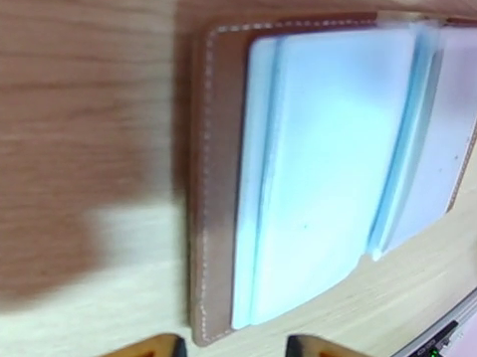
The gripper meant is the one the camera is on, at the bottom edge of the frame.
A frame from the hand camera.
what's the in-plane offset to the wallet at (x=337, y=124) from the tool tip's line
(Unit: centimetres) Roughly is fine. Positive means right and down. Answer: [+3, -4]
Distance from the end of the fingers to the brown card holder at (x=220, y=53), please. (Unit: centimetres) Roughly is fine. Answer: 7
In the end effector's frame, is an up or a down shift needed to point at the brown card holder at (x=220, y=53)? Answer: up
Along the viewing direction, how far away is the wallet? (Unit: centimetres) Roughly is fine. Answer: 11
